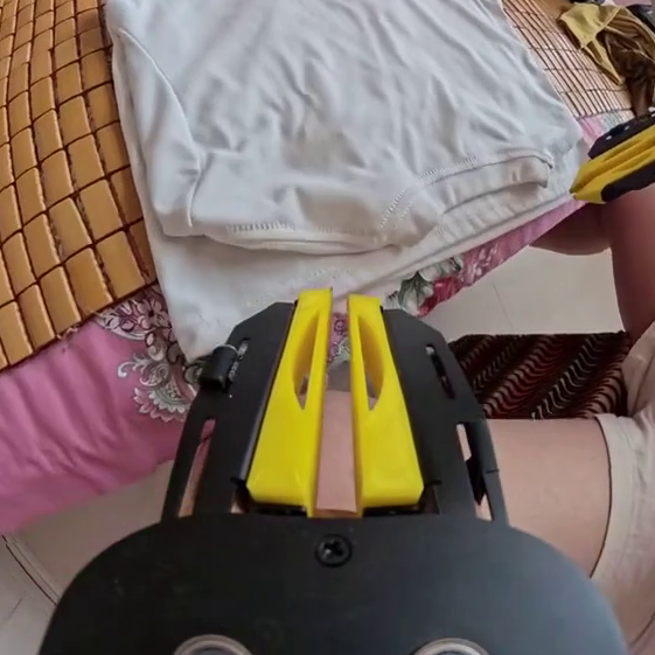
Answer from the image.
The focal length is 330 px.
Input: Is it more than 40 cm from the camera to the spot at pixel x=494, y=369?
Output: Yes.
Input: If I drew a straight line from the spot at pixel x=208, y=200 to the spot at pixel x=448, y=462, how long would it be? Tell me briefly.
Output: My estimate is 17.6 cm.
Input: what is distance of the spot at pixel x=448, y=462 to the camera
Tell me briefly.
Output: Around 6.7 cm.
Input: How much distance separates the camera from the spot at pixel x=208, y=200? Tell me briefly.
Output: 17.3 cm or so.
Input: The spot at pixel x=423, y=384 is how far from the camera? Tell me briefly.
Output: It's roughly 8.5 cm from the lens.
Input: Is the spot at pixel x=538, y=140 more distant from the camera than 20 cm?
Output: Yes.
